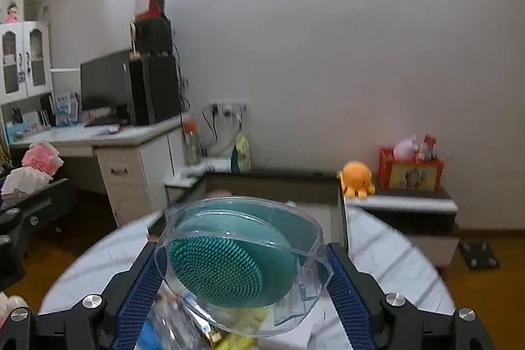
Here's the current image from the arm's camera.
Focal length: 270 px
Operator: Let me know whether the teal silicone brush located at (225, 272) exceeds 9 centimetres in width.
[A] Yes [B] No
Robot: [B] No
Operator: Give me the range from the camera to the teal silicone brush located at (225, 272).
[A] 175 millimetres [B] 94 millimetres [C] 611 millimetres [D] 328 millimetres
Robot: [B] 94 millimetres
